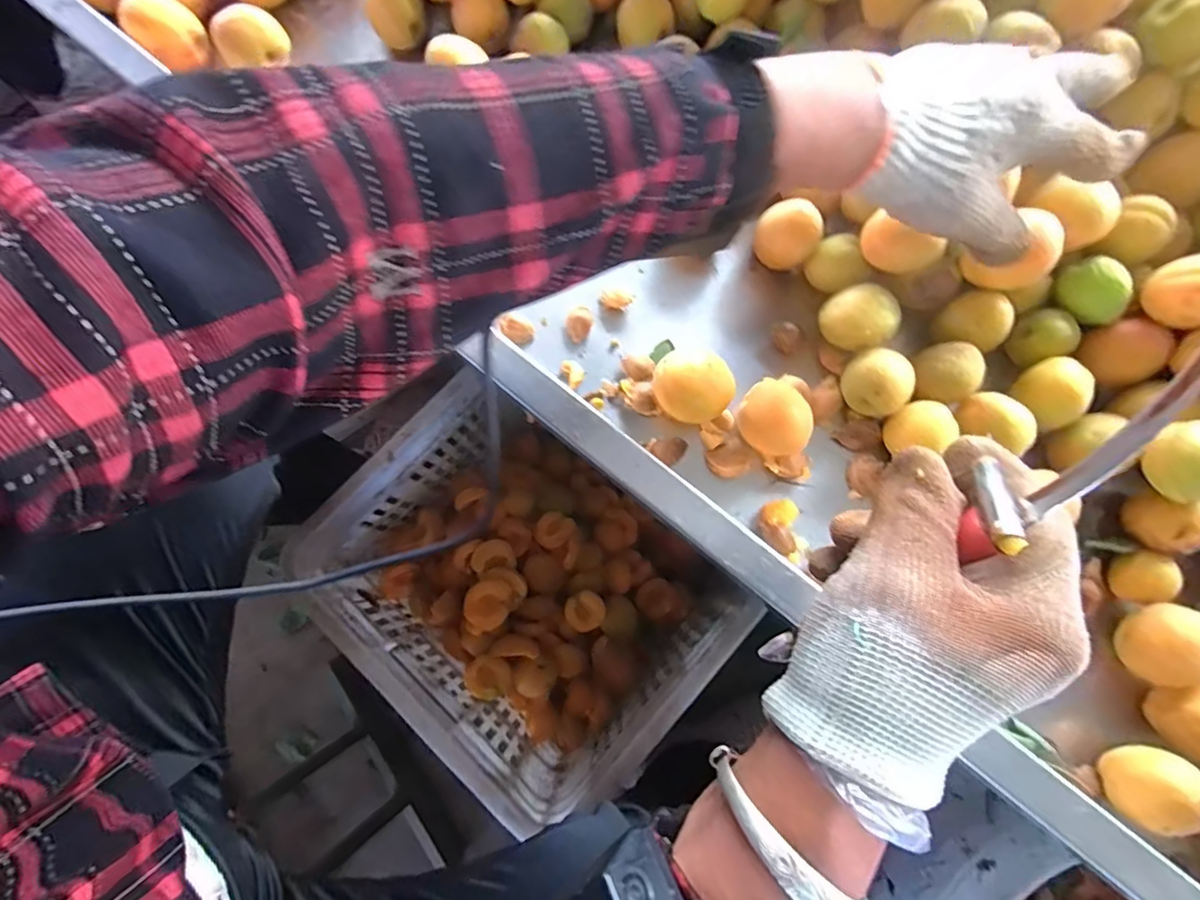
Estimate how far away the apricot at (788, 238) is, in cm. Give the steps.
Edges: (789, 198), (788, 271)
Physical size ≈ 5.2 cm
Size in pixels = √((789 − 788)² + (271 − 198)²) = 73 px
Focal length ≈ 520 px
Distance from the camera = focal length × physical size ÷ size in pixels = 520 × 5.2 ÷ 73 = 37.0 cm
